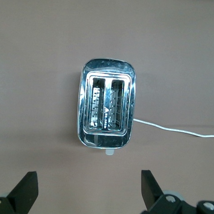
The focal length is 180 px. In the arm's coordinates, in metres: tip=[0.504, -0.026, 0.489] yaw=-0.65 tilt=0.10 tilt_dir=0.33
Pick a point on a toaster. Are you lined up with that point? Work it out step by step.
Toaster: pixel (106, 109)
Spot straight below the gripper: (89, 127)
Offset right in the picture ≈ 0.045 m
Offset up in the picture ≈ 0.049 m
Picture right, in the arm's axes = (cos(yaw), sin(yaw)) = (cos(-0.65), sin(-0.65)) = (0.796, -0.605)
Picture up, in the arm's axes = (-sin(yaw), cos(yaw)) = (0.605, 0.796)
Move = offset right × picture right + offset up × picture up = 0.045 × (0.796, -0.605) + 0.049 × (0.605, 0.796) = (0.065, 0.012) m
New position = tip + move = (0.504, -0.026) + (0.065, 0.012) = (0.569, -0.014) m
Distance to move = √(0.065² + 0.012²) = 0.066 m
Lined up (within 0.02 m)? 0.066 ≥ 0.02, so no
